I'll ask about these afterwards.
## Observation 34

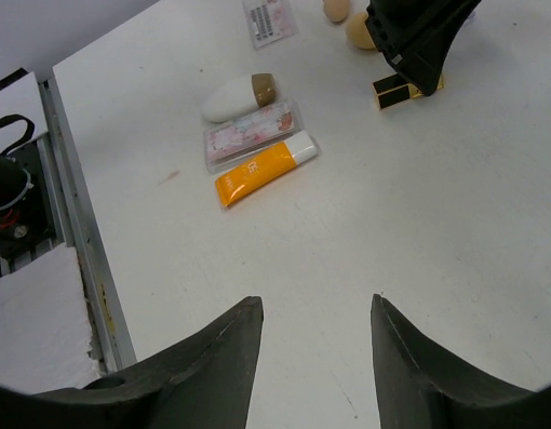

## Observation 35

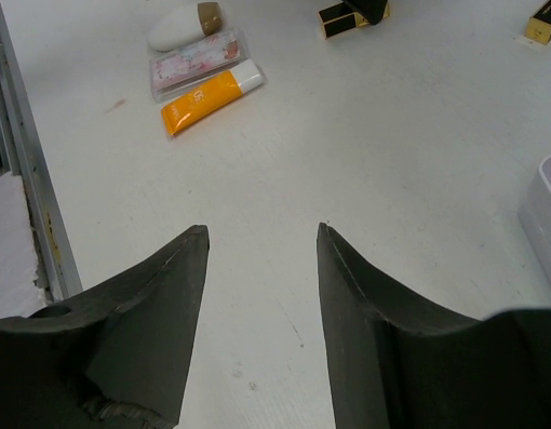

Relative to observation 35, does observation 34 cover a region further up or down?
up
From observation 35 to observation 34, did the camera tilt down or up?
up
